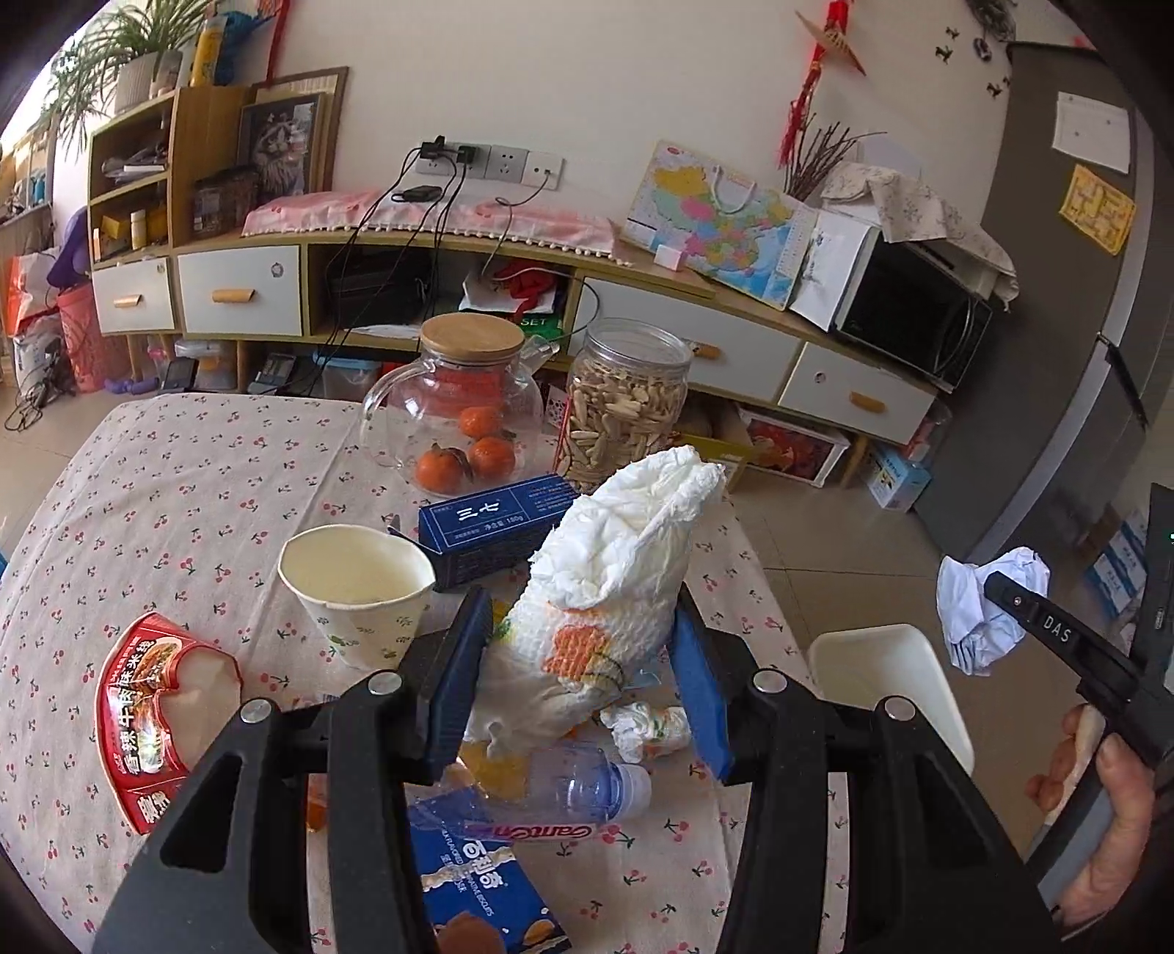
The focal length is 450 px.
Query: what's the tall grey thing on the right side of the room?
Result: it looks like a fridge with papers stuck on its door.
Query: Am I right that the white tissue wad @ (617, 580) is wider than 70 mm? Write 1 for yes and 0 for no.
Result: 0
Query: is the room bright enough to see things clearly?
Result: yes, it's well lit and most things are easy to see.
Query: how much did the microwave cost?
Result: can't tell from the photo
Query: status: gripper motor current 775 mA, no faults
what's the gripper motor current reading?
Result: the gripper motor current is 775 mA.
